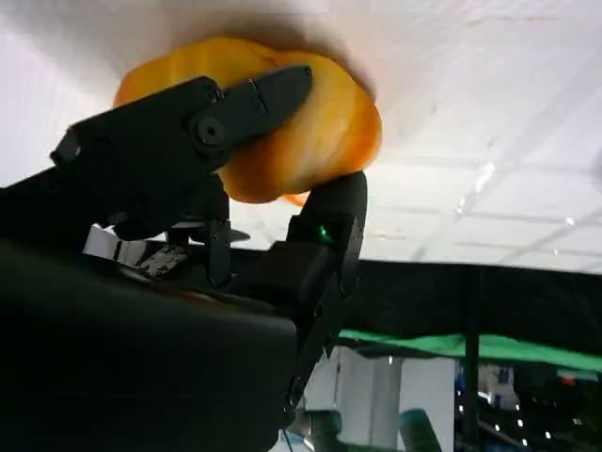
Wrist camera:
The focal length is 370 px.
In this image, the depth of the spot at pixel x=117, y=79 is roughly 16.3 cm.
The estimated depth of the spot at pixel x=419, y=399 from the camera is 141.2 cm.
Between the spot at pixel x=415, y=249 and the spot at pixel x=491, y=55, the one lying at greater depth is the spot at pixel x=415, y=249.
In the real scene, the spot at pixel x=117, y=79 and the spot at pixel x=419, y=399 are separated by 154.1 cm, point to point.
